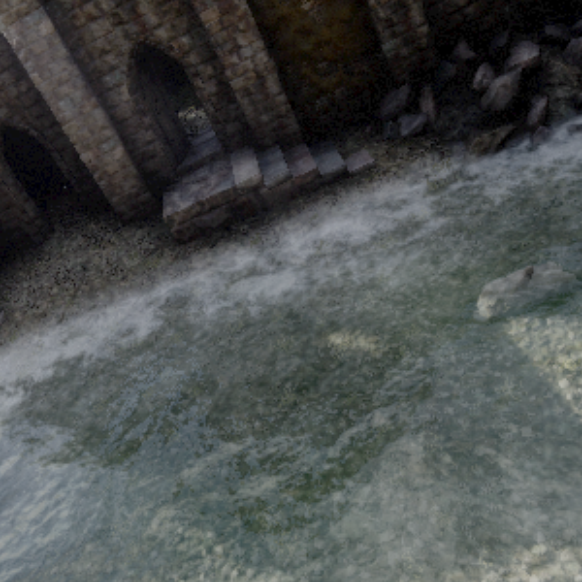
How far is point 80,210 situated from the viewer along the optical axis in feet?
68.5

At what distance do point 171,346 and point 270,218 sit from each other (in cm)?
471

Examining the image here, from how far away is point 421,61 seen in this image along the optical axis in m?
18.2

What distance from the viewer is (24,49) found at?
16.1 metres

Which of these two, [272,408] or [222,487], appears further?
[272,408]

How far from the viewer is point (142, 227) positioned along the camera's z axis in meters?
19.1

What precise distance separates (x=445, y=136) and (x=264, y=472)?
1061cm

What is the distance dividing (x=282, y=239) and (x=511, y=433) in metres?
8.01

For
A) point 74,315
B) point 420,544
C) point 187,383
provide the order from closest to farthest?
point 420,544 → point 187,383 → point 74,315

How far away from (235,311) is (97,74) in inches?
320

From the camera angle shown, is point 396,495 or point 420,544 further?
point 396,495

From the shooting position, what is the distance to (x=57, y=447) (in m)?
13.9

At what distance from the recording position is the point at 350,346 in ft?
44.0

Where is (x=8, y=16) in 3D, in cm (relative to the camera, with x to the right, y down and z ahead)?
(-762, -741, 1558)

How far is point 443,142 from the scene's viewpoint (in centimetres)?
1739

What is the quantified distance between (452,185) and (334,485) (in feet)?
28.4

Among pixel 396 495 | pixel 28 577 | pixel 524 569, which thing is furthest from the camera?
pixel 28 577

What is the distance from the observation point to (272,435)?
12226 millimetres

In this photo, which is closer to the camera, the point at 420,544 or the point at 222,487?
the point at 420,544

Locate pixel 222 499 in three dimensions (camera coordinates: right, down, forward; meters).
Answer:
(-1.32, 3.81, 11.44)

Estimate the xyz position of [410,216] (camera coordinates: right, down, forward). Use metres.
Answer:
(2.83, -1.87, 15.86)

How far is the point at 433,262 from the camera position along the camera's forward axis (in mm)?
14549

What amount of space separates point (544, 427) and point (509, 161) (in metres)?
7.92
